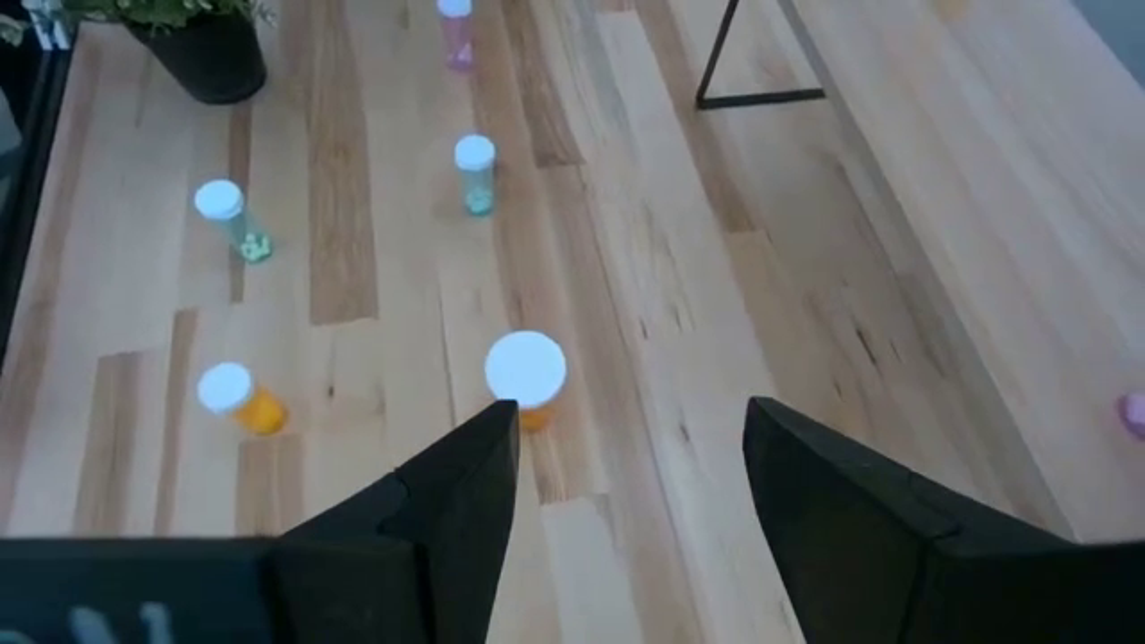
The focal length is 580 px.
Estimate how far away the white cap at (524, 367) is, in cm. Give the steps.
Actual span ≈ 4.5 cm
Opposite edges: (488, 353), (563, 383)
Apparent span = √((563 - 488)² + (383 - 353)²) = 81 px
Depth = focal length · actual span / apparent span = 580 · 4.5 / 81 = 32.2 cm
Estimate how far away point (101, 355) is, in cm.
37.2
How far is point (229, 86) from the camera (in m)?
0.46
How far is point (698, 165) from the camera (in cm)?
48.8
